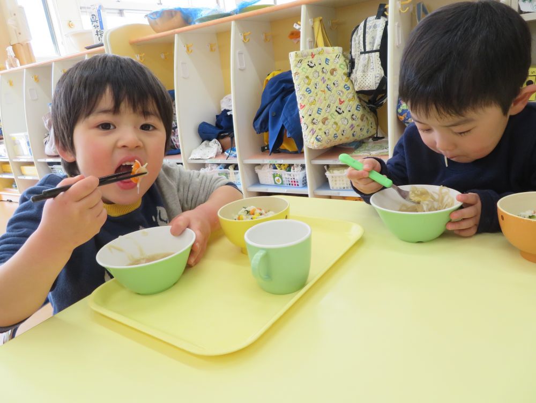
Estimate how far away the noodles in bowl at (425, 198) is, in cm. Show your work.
Edges: (400, 196), (455, 196)
True size ≈ 11.7 cm
Size in pixels = 455 - 400 = 55 px
Focal length ≈ 370 px
Depth = focal length · true size / size in pixels = 370 · 11.7 / 55 = 78.7 cm
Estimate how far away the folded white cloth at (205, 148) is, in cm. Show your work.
Edges: (189, 157), (222, 151)
True size ≈ 25.1 cm
Size in pixels = √((222 - 189)² + (157 - 151)²) = 34 px
Depth = focal length · true size / size in pixels = 370 · 25.1 / 34 = 273.1 cm
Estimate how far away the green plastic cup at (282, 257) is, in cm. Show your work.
Edges: (278, 219), (278, 294)
True size ≈ 11.1 cm
Size in pixels = 294 - 219 = 75 px
Depth = focal length · true size / size in pixels = 370 · 11.1 / 75 = 54.8 cm
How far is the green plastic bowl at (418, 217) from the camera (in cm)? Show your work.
Edges: (370, 203), (461, 204)
True size ≈ 16.5 cm
Size in pixels = √((461 - 370)² + (204 - 203)²) = 91 px
Depth = focal length · true size / size in pixels = 370 · 16.5 / 91 = 67.1 cm
